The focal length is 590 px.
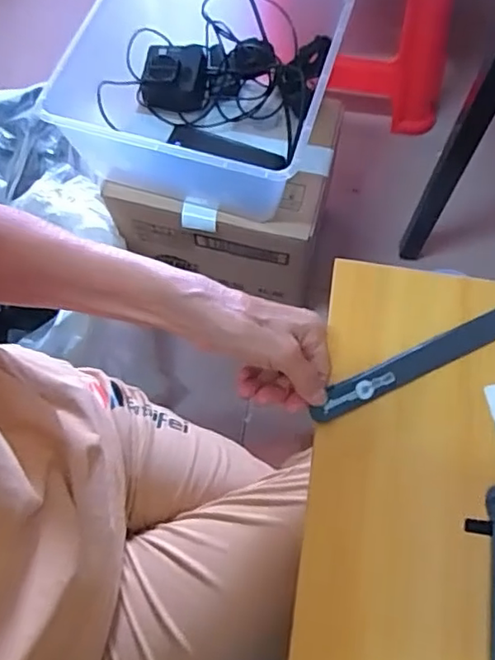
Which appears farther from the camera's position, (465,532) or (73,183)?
(73,183)

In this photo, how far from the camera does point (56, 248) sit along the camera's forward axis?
387 mm

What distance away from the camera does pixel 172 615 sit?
17.71 inches

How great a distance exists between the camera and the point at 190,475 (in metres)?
0.52

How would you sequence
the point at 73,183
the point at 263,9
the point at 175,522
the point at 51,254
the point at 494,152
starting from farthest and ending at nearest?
the point at 494,152 → the point at 73,183 → the point at 263,9 → the point at 175,522 → the point at 51,254

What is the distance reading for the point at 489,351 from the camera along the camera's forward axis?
447 mm

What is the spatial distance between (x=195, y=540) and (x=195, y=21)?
0.66 metres

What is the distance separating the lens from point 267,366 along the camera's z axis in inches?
15.58

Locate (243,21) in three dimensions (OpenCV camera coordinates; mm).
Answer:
(-5, -416, 734)

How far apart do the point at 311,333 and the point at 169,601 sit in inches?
8.83

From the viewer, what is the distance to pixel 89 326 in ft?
2.60

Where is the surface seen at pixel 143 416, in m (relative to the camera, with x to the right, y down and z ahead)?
(-0.093, 0.072, 0.540)

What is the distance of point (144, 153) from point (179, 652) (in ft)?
1.80

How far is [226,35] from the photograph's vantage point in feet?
2.54

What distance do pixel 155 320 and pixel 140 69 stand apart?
21.37 inches

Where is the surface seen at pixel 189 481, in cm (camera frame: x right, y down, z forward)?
(-4.9, 12.3, 51.6)

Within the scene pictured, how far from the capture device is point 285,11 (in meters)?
0.71

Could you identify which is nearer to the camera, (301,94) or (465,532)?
(465,532)

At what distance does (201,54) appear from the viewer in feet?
2.54

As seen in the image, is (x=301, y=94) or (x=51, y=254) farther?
(x=301, y=94)

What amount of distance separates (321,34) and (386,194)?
1.417ft

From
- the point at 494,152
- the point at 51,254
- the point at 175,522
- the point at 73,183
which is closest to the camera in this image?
the point at 51,254

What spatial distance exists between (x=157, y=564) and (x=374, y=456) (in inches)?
7.45
